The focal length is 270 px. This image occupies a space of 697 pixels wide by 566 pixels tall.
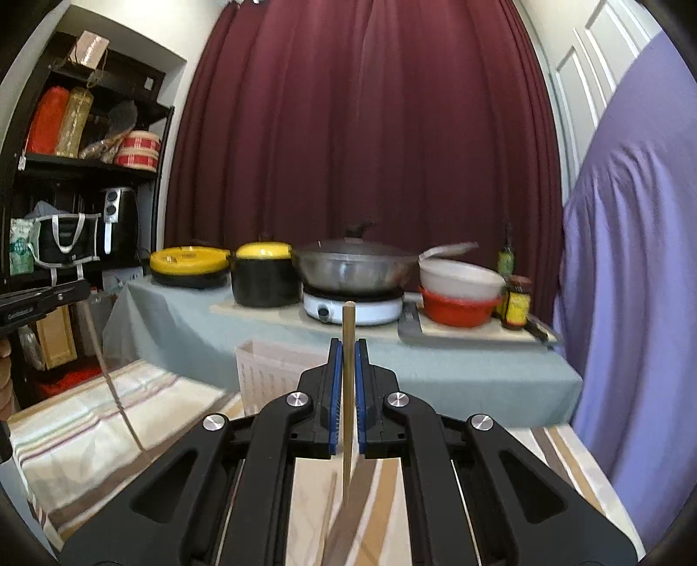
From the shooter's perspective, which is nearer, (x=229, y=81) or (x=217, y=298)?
(x=217, y=298)

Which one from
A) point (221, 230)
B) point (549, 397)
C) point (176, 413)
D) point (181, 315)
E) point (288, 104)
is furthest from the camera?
point (221, 230)

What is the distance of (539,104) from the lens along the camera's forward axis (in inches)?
24.35

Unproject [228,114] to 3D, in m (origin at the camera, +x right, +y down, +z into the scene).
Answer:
(-0.598, -0.824, 1.045)

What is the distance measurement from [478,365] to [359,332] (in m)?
0.272

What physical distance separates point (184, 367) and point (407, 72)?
4.309 feet

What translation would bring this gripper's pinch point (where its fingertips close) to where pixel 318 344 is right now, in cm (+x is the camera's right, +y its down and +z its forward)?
(-6.9, 10.2, 44.5)

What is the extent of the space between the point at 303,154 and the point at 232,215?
0.417m

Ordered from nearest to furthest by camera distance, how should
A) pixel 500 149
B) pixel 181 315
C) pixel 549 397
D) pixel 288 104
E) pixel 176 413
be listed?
pixel 176 413 → pixel 549 397 → pixel 181 315 → pixel 500 149 → pixel 288 104

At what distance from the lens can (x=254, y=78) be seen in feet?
3.173

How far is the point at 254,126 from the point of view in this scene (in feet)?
3.345

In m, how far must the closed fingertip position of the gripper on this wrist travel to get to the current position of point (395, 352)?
0.437

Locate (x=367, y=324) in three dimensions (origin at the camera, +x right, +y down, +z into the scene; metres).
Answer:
(0.042, 0.100, 0.609)

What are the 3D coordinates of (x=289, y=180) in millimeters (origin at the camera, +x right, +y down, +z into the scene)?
(-252, -422, 1058)

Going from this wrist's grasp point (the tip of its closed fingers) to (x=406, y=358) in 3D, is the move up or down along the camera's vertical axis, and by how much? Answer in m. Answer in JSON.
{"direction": "down", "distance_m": 0.121}

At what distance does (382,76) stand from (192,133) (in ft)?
3.100

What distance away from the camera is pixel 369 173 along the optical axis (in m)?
0.951

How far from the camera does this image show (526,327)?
57.4cm

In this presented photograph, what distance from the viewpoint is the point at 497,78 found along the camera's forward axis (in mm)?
731

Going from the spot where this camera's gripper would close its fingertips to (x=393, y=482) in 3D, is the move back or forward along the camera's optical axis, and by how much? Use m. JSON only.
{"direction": "forward", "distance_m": 0.164}

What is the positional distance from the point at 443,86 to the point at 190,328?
4.027ft

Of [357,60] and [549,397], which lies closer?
[549,397]

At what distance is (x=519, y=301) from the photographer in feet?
1.808

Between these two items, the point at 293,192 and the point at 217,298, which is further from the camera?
the point at 293,192

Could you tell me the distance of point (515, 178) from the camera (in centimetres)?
80.6

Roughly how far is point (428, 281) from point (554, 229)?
533mm

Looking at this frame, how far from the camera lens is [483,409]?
449 millimetres
